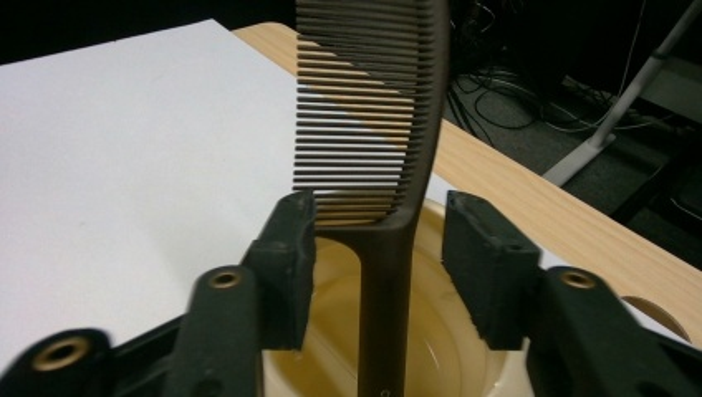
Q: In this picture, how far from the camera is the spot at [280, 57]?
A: 43.6cm
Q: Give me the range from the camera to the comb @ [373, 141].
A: 10.0cm
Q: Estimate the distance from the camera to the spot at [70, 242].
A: 22.7cm
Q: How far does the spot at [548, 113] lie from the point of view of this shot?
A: 153.4cm
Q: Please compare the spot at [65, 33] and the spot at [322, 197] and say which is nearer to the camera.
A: the spot at [322, 197]
